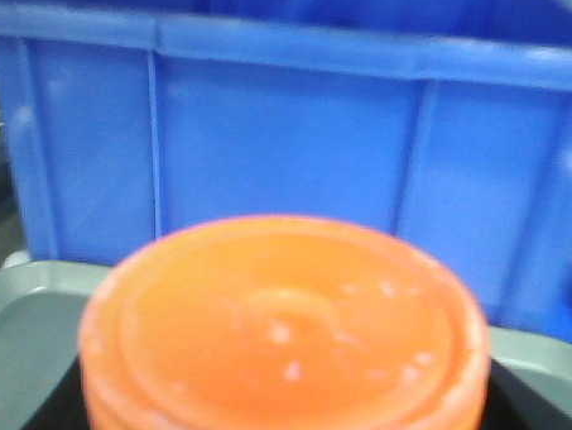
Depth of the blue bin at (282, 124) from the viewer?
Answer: The camera sees the blue bin at (282, 124) at a depth of 322 mm.
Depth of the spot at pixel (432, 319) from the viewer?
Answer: The camera sees the spot at pixel (432, 319) at a depth of 83 mm.
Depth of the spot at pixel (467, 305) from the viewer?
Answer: The camera sees the spot at pixel (467, 305) at a depth of 86 mm.
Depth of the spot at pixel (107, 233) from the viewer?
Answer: The camera sees the spot at pixel (107, 233) at a depth of 370 mm.
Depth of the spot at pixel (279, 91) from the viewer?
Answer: The camera sees the spot at pixel (279, 91) at a depth of 313 mm.
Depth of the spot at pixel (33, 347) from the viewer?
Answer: The camera sees the spot at pixel (33, 347) at a depth of 331 mm.
